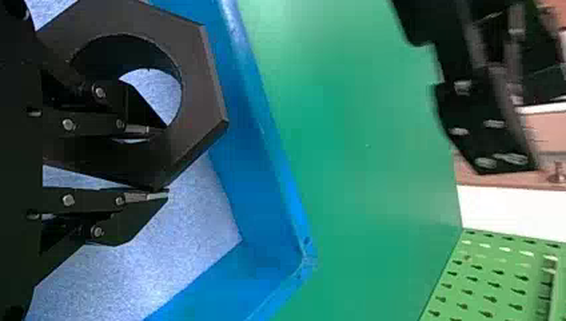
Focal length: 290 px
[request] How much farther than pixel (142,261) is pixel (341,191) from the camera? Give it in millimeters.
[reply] 233
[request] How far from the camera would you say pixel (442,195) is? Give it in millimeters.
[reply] 817
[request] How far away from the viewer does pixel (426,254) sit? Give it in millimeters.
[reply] 749
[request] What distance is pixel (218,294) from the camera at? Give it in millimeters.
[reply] 278
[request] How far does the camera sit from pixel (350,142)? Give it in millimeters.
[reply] 518
